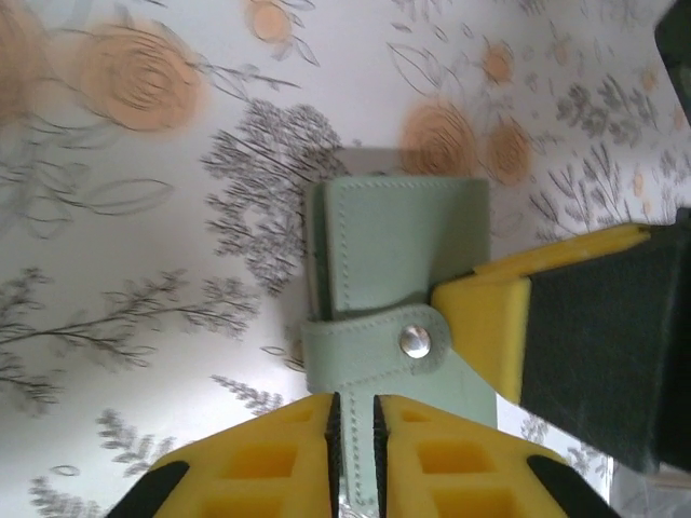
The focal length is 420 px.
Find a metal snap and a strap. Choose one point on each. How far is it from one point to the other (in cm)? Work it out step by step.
Metal snap: at (415, 342), depth: about 13.2 cm
Strap: at (356, 352), depth: about 12.6 cm
Difference across the image: about 1.8 cm
Depth difference = 13.2 - 12.6 = 0.6 cm
Total distance = sqrt(difference across the image^2 + depth difference^2) = sqrt(1.8^2 + 0.6^2) = 1.9 cm
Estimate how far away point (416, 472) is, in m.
0.061
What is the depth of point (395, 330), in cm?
13.1
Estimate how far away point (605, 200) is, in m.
0.231
